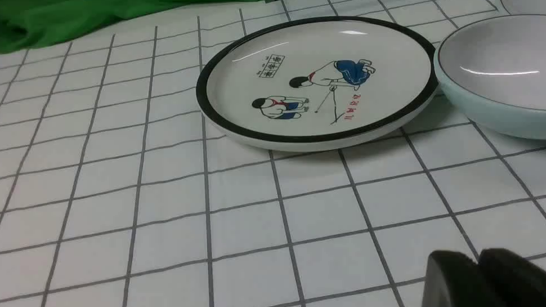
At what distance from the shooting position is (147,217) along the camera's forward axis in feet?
1.102

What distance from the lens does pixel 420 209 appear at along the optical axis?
30.9 centimetres

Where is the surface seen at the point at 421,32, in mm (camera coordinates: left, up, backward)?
(-138, 112, -473)

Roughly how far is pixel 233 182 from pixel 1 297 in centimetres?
15.6

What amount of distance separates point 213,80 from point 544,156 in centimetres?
25.4

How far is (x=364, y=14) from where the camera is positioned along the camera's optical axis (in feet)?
1.698

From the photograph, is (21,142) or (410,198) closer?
(410,198)

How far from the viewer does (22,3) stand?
585 mm

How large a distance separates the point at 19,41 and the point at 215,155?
33.7 centimetres

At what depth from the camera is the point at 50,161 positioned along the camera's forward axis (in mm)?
400

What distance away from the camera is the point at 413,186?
1.062ft

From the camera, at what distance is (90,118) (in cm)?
44.3

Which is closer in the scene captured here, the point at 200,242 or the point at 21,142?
the point at 200,242

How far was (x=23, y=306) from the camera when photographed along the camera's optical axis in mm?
290

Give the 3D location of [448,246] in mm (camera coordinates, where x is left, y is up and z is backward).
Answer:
(-99, -52, -284)

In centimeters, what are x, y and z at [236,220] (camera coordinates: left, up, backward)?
(2.4, -4.3, -32.2)

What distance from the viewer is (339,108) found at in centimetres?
39.1

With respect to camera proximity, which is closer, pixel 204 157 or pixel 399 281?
pixel 399 281

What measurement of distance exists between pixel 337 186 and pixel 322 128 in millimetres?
59

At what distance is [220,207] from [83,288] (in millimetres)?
95

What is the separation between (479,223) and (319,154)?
0.381 feet
